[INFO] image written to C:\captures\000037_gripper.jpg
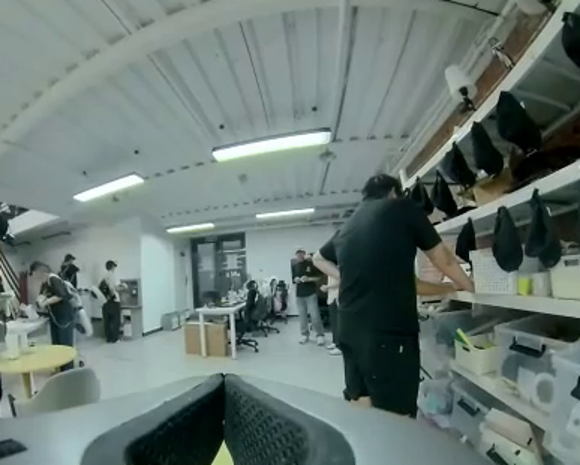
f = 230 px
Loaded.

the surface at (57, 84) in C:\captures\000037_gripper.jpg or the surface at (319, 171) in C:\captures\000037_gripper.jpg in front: The surface at (57, 84) in C:\captures\000037_gripper.jpg
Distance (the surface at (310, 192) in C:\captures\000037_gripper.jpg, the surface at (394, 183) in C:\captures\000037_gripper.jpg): 3.50 m
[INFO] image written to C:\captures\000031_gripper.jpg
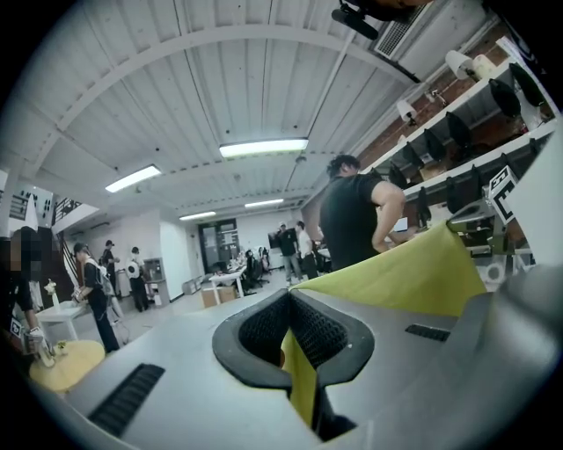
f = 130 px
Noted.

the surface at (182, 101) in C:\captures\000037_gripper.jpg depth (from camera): 1.84 m
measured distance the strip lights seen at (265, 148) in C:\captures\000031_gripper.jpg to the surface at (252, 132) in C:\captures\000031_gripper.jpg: 0.41 m
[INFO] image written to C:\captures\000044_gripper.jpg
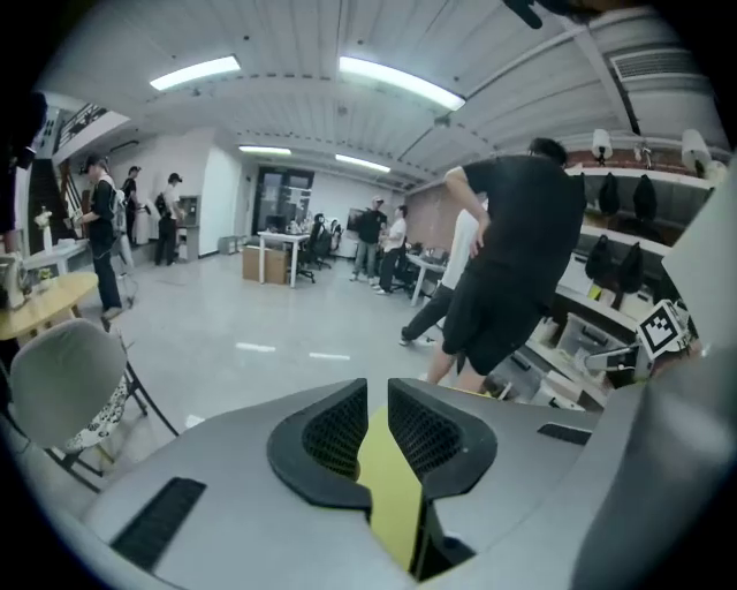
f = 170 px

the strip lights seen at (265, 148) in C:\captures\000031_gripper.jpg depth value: 1.62 m
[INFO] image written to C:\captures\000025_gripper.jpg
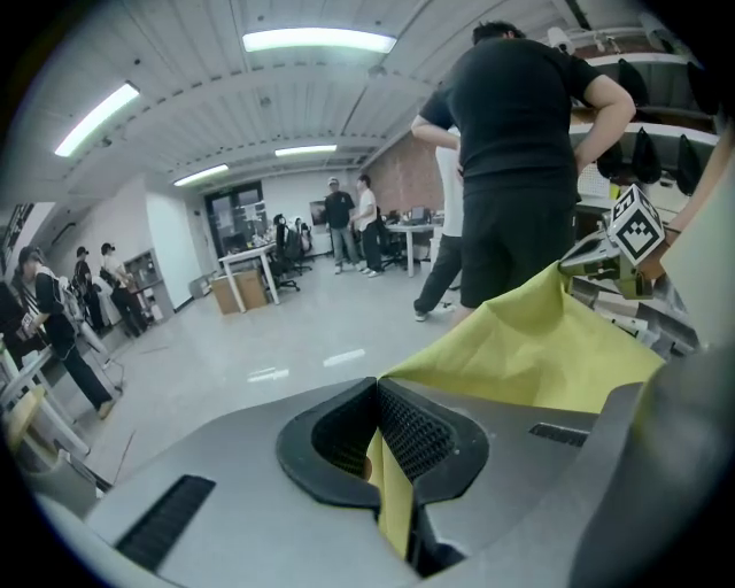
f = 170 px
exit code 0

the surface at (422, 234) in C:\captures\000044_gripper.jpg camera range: 3.99 m
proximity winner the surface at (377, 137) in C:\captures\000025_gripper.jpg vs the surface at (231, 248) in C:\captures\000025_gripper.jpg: The surface at (231, 248) in C:\captures\000025_gripper.jpg
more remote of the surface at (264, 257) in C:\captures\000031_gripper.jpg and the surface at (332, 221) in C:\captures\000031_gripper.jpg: The surface at (264, 257) in C:\captures\000031_gripper.jpg
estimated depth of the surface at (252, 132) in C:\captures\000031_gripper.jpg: 1.71 m
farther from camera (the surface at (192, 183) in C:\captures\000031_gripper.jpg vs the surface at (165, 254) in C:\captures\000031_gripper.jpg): The surface at (165, 254) in C:\captures\000031_gripper.jpg
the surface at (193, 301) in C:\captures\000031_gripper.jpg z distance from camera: 2.78 m
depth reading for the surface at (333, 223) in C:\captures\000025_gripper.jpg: 2.84 m
